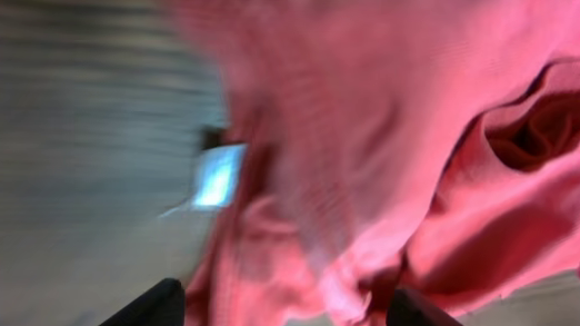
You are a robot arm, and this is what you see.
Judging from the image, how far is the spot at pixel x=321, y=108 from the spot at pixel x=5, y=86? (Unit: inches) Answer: 4 in.
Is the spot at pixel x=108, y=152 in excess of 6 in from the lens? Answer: No.
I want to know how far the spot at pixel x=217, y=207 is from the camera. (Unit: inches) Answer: 6 in.
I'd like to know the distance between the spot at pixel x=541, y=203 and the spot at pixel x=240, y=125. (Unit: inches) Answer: 4 in.
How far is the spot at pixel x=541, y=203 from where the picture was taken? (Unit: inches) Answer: 5 in.
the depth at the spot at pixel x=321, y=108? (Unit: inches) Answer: 3 in.
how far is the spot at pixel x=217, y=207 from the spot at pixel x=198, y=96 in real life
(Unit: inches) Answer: 2 in.
